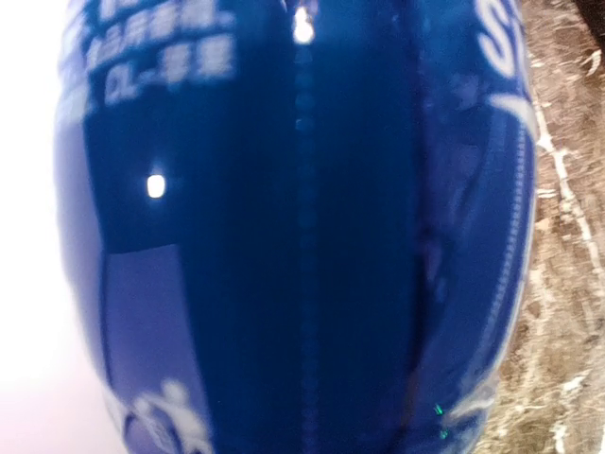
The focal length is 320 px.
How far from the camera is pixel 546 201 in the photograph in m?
0.259

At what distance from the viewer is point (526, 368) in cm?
21.5

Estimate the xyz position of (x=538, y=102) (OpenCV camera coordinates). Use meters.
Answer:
(0.298, -0.153, 0.299)

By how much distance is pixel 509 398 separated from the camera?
213 millimetres

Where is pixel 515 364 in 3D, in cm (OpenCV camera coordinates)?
(19.5, 12.1, 22.3)

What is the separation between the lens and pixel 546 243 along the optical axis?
0.246 metres

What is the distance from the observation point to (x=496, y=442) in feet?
0.657

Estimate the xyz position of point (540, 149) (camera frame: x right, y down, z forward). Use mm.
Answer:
(272, -86, 281)

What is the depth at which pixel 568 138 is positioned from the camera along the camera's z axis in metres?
0.260

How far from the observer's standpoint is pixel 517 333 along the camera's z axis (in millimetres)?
234

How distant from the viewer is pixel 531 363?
0.213m

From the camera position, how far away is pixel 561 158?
260 millimetres
